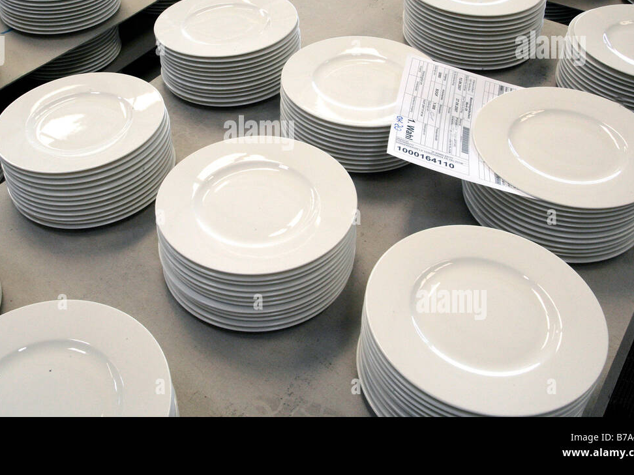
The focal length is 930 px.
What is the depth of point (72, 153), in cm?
119.7
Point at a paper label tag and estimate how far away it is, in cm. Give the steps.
Position in the image: (444, 120)
Endpoints: (415, 57), (471, 181)
Span in pixels = √((471 − 415)² + (181 − 57)²) = 136 px
Real span ≈ 18.5 cm
Distance = focal length × real span ÷ span in pixels = 930 × 18.5 ÷ 136 = 126.5 cm
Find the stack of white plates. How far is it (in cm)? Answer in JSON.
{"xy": [51, 365], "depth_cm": 97.9}
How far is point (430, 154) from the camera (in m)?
1.203
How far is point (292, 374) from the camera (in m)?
1.047
